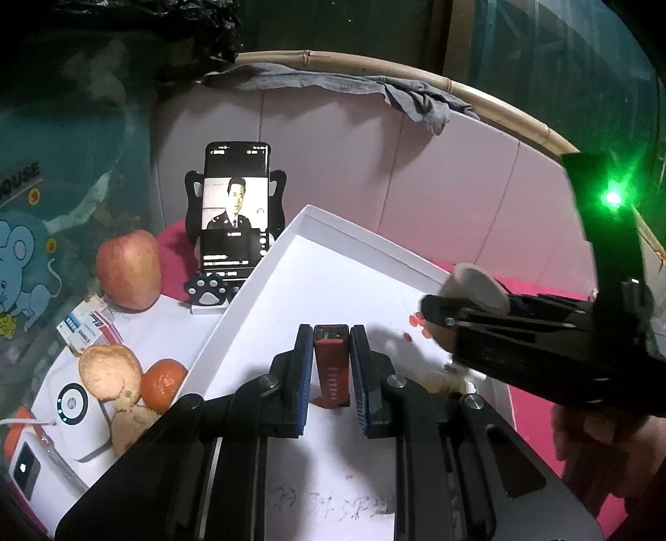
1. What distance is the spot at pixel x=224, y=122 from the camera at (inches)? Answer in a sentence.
The distance between the lens and the spot at pixel x=224, y=122 is 12.3 in.
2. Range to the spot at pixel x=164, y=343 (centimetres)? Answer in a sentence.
From where the picture was taken, the spot at pixel x=164, y=343 is about 21.0 cm away.
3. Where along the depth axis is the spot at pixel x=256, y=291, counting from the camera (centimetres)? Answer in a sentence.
Measured from the camera, the spot at pixel x=256, y=291 is 20.3 cm away.
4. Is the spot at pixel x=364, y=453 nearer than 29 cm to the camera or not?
yes
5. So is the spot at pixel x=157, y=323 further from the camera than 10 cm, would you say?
yes
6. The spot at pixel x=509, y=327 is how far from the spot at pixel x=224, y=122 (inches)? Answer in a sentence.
The vector from the spot at pixel x=224, y=122 to the spot at pixel x=509, y=327 has a length of 16.0 in.
